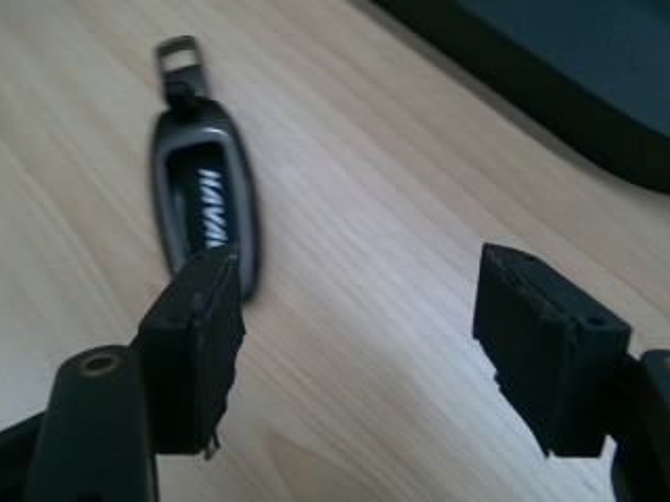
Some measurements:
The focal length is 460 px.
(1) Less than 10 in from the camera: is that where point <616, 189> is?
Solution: Yes.
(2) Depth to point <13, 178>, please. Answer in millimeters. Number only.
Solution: 198
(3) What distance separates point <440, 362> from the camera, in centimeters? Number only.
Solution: 16.8
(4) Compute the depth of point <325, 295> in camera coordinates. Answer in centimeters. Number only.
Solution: 17.7
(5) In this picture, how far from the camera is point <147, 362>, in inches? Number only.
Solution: 2.6
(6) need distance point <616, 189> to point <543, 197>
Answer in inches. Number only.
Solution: 1.2
